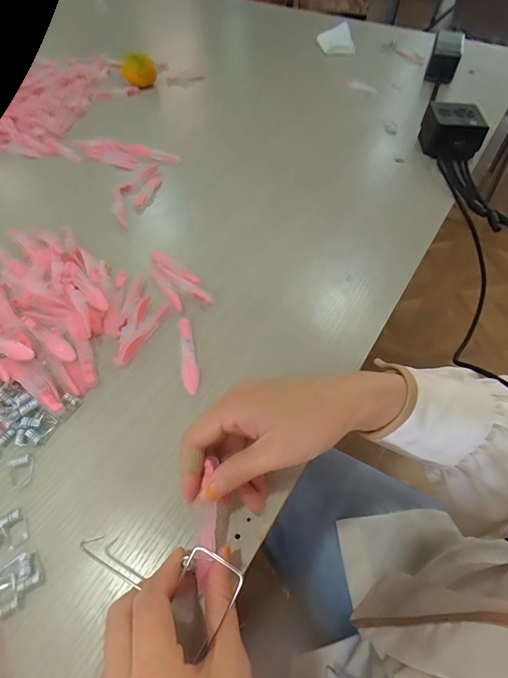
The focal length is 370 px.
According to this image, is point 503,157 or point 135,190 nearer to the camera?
point 135,190

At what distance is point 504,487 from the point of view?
0.281 metres

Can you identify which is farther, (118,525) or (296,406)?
(118,525)

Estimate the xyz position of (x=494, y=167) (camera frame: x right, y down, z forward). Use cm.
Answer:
(105.6, -75.1, 161.4)

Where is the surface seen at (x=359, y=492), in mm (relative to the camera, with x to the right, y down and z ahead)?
(129, 188, 452)

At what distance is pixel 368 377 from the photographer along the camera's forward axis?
0.255 metres

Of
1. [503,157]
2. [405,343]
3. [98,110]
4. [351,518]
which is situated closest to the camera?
[351,518]

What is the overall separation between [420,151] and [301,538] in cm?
58.7

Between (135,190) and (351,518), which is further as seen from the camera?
(135,190)

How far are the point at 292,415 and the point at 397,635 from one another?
0.183 metres

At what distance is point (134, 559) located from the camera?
250 millimetres

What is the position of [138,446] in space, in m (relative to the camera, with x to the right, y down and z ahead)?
(-0.093, 0.087, 0.298)

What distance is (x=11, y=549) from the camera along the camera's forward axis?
25.0 cm

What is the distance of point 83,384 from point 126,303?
0.093 meters

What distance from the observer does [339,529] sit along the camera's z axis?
428 millimetres

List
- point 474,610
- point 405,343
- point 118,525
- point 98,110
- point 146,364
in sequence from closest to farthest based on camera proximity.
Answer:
point 474,610, point 118,525, point 146,364, point 98,110, point 405,343

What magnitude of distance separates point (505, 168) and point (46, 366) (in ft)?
6.572

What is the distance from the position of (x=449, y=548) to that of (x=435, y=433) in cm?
22.5

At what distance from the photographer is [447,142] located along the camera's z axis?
54.4 centimetres

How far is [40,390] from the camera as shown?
305 mm

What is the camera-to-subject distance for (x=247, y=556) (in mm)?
252

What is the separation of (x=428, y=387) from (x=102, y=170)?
0.526 m

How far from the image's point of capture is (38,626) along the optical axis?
229mm
